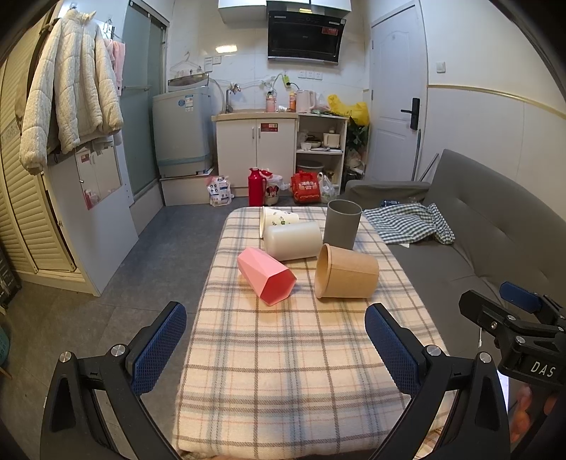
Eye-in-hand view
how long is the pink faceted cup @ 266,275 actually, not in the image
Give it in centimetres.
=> 11.1 cm
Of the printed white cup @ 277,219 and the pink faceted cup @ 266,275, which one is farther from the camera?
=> The printed white cup
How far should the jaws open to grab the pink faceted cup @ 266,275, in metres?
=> 0.058 m
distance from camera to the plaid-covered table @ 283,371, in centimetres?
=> 24.5 cm
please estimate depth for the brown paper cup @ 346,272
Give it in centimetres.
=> 31.1 cm
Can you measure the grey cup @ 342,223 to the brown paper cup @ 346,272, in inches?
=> 5.1 in
